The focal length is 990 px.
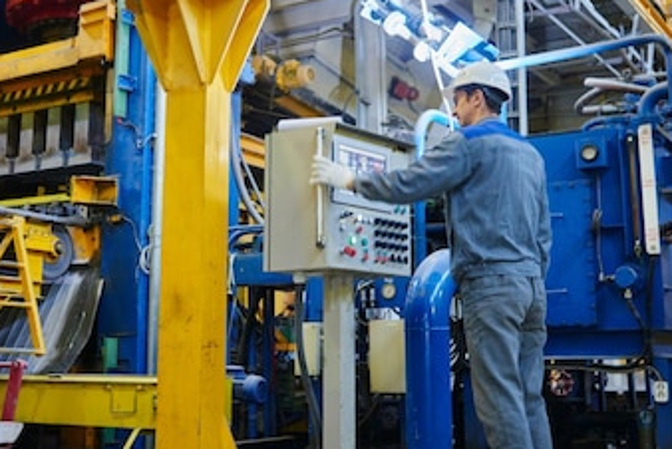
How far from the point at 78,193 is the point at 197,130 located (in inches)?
128

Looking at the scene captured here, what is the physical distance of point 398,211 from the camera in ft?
15.0

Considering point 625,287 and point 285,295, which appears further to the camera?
point 285,295

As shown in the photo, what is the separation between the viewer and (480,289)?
12.6 feet

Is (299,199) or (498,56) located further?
(498,56)

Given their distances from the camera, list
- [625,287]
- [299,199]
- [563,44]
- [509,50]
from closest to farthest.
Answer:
[299,199] → [625,287] → [509,50] → [563,44]

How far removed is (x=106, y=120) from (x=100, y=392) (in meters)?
2.47

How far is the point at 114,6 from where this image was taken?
299 inches

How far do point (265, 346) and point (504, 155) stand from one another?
14.1 feet

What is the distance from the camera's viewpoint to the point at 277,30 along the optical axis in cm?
1077

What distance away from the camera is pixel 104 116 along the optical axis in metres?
7.93

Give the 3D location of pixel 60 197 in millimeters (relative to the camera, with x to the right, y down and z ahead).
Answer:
(-2136, -208, 7595)

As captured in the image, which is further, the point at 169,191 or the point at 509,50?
the point at 509,50

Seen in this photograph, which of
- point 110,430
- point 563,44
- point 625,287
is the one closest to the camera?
point 625,287

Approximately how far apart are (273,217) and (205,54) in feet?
2.87

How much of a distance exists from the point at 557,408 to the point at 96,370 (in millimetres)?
3483

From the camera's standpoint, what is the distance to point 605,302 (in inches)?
238

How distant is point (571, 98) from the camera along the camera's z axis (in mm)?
14513

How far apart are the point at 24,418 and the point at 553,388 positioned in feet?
12.2

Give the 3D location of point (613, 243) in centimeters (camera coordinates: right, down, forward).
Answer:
(166, 11, 604)

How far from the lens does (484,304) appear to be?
3.82 m

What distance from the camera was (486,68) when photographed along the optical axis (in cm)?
407

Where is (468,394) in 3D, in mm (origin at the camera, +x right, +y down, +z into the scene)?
(860, 1105, 6599)
